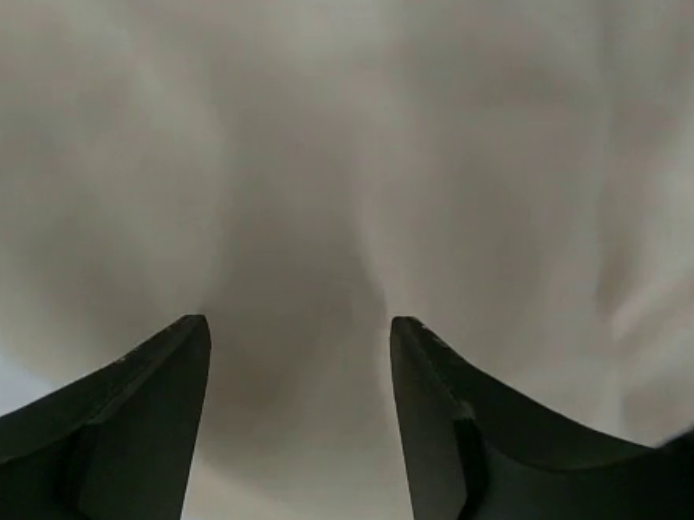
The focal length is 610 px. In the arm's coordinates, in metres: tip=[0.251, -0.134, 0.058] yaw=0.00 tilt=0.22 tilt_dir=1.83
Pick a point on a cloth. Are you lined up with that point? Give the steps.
Cloth: at (506, 113)
Where the gripper would land: (304, 263)
Offset right in the image ≈ 0.052 m
Offset up in the image ≈ 0.038 m
Image right, in the arm's axes = (cos(yaw), sin(yaw)) = (cos(0.00), sin(0.00)) = (1.000, 0.000)
Image up, in the arm's axes = (-sin(yaw), cos(yaw)) = (0.000, 1.000)
Move = offset right · image right + offset up · image up = 0.052 · (1.000, 0.000) + 0.038 · (0.000, 1.000) = (0.052, 0.038) m
Target = tip + move = (0.251, -0.134) + (0.052, 0.038) = (0.303, -0.096) m
Distance to move = √(0.052² + 0.038²) = 0.064 m
Lined up (within 0.02 m)? 0.064 ≥ 0.02, so no
